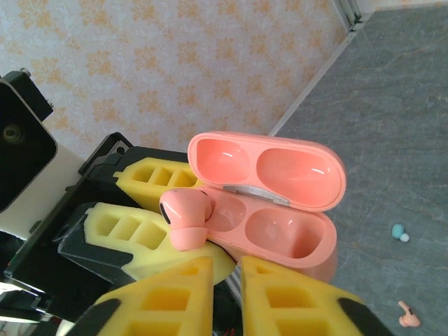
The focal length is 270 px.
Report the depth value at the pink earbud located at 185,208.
4 in

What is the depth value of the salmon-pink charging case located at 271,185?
4 in

